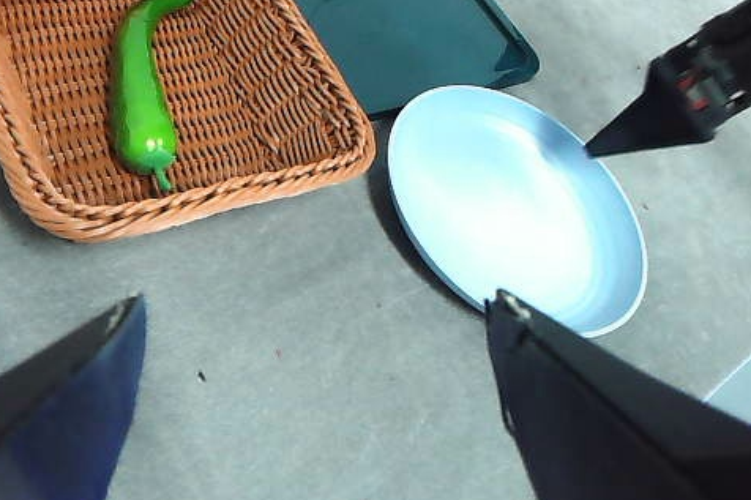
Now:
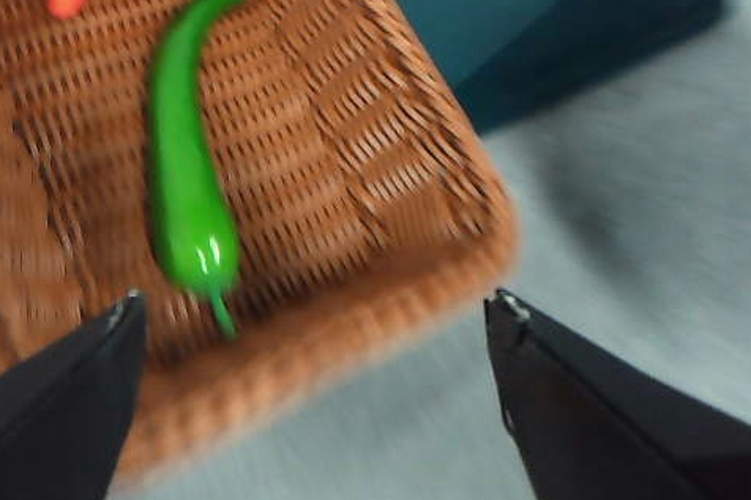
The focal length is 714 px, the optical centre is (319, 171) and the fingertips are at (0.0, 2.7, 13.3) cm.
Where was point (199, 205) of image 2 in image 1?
[151, 110]
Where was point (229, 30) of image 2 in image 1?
[173, 25]
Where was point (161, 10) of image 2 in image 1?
[123, 4]
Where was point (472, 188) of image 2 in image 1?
[345, 119]
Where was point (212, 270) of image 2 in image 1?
[157, 153]
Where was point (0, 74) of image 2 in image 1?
[2, 26]
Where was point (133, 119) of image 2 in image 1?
[98, 68]
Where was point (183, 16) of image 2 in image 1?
[141, 7]
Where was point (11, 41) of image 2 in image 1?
[11, 7]
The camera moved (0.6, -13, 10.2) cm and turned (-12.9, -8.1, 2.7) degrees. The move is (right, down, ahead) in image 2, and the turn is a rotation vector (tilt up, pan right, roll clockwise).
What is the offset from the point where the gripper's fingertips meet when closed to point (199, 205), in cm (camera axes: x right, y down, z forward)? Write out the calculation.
In image 1: (151, 110)
Lens distortion: small
Corrected for the turn = (151, 110) rotated by (12.9, 8.1, -2.7) degrees = (244, -49)
Shift in y = -49 - 205 = -254 px
Pixels from centre = -49 - 171 = -220 px
Depth = (focal length * move down - pixels from centre * move ahead) / shift = (714 * (-13) - (-220) * 10.2) / (-254) = (-9282 - (-2244)) / (-254) = -7038 / (-254) = 27.7 cm
Right of the camera = (x - centre x) * depth / focal length = (199 - 319) * 27.7 / 714 = -4.7 cm
Down from the camera = (y - centre y) * depth / focal length = (205 - 171) * 27.7 / 714 = 1.3 cm
Offset = (right, down, depth) - fingertips = (-4.7, 1.3, 27.7) - (0.0, 2.7, 13.3) = (-4.7, -1.4, 14.4) cm
Between the fingers? no
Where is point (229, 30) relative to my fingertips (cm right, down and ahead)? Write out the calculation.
In image 1: (173, 25)
Lens distortion: small
Corrected for the turn = (173, 25) rotated by (12.9, 8.1, -2.7) degrees = (258, -144)
Shift in y = -144 - 30 = -174 px
Pixels from centre = -144 - 171 = -315 px
Depth = (focal length * move down - pixels from centre * move ahead) / shift = (714 * (-13) - (-315) * 10.2) / (-174) = (-9282 - (-3213)) / (-174) = -6069 / (-174) = 34.9 cm
Right of the camera = (x - centre x) * depth / focal length = (229 - 319) * 34.9 / 714 = -4.4 cm
Down from the camera = (y - centre y) * depth / focal length = (30 - 171) * 34.9 / 714 = -6.9 cm
Offset = (right, down, depth) - fingertips = (-4.4, -6.9, 34.9) - (0.0, 2.7, 13.3) = (-4.4, -9.6, 21.6) cm
Between the fingers? no
